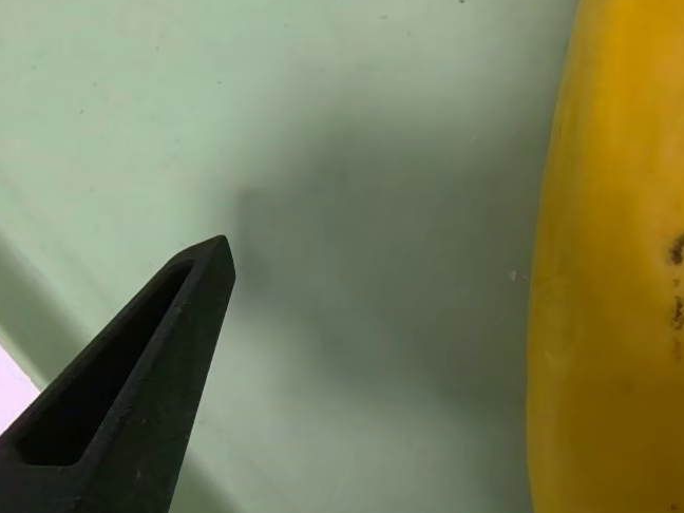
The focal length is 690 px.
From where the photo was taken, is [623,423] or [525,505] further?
[525,505]

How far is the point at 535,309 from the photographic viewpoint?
106 millimetres

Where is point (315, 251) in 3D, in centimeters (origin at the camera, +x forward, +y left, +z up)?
(14.1, 0.5, 0.1)

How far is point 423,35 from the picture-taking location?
0.429 feet

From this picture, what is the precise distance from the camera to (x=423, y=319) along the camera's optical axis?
136mm

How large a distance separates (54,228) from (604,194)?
0.12 metres

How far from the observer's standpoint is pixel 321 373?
143 mm

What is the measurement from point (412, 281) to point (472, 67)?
0.140ft

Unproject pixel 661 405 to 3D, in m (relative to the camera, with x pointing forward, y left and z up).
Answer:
(0.091, -0.045, -0.021)

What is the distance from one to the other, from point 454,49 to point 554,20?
1.9 cm

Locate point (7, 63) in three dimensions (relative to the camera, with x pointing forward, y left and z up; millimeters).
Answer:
(155, 68, 40)

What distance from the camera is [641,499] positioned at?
0.10m

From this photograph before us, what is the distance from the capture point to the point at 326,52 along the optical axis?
136mm

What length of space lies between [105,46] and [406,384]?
0.09 metres

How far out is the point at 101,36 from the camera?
0.15 meters

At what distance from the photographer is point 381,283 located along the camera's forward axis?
138mm

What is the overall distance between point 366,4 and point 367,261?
4.9cm

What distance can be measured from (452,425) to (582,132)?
0.225 ft

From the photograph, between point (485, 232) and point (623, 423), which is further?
point (485, 232)

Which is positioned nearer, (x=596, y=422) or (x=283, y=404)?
(x=596, y=422)

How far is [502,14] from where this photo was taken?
0.415 ft
